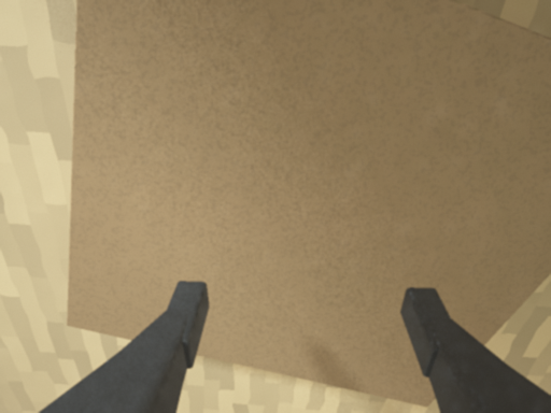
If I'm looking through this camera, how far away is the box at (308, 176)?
Approx. 0.159 meters.

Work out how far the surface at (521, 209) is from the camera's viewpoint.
Approx. 0.165 meters.

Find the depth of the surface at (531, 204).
Approx. 0.164 meters.

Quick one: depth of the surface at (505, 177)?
Approx. 0.157 meters.

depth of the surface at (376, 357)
Approx. 0.219 meters.

